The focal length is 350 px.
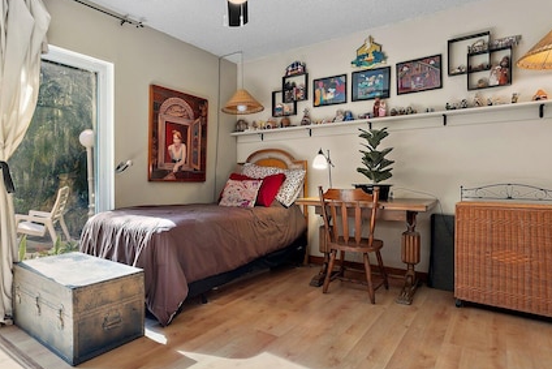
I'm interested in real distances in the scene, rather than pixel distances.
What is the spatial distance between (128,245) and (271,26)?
8.05 ft

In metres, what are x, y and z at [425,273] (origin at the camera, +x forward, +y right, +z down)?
(3.31, 1.34, 0.81)

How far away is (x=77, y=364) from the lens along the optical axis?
171 centimetres

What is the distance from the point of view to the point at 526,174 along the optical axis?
9.70 ft

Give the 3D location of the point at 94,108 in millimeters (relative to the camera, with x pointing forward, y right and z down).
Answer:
(3012, -1645, -680)

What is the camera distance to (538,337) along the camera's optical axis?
88.4 inches

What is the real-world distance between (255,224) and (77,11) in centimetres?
231

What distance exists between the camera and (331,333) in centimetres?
220

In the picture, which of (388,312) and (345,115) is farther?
(345,115)

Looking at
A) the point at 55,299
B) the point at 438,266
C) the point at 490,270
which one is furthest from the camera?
the point at 438,266

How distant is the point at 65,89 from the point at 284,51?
2.40m

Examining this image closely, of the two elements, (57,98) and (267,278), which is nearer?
(57,98)

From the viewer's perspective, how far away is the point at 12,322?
2173 mm

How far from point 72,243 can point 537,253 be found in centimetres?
345

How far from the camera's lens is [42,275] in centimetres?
189

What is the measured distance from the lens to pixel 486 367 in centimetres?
186

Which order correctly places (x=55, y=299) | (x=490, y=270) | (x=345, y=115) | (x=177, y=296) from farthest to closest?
(x=345, y=115) → (x=490, y=270) → (x=177, y=296) → (x=55, y=299)

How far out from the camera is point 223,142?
430cm

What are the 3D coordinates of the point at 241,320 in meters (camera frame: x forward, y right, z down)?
(2.34, -0.24, 0.91)

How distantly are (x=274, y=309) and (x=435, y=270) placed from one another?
149 cm

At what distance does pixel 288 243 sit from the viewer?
3.49 m

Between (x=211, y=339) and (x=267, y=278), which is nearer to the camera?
(x=211, y=339)

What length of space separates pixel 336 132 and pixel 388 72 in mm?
753
